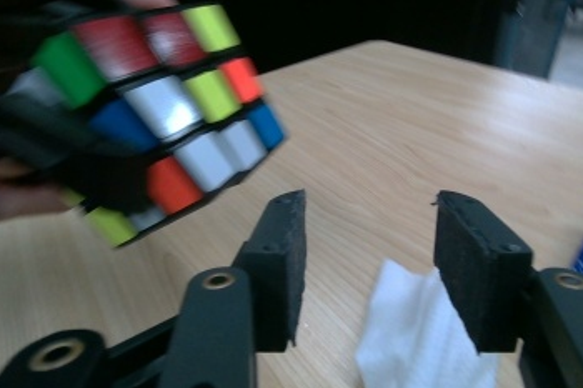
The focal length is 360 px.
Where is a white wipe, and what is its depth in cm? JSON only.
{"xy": [423, 330], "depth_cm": 19.4}
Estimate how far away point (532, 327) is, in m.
0.067
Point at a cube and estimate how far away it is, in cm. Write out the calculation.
Pixel: (157, 99)
Edges: (56, 153), (244, 53)
Span in the image = √((244 − 56)² + (153 − 53)²) = 213 px
Physical span ≈ 6.7 cm
Depth = focal length × physical span / span in the image = 360 × 6.7 / 213 = 11.3 cm
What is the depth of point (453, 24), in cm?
127.6
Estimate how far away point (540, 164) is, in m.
0.312
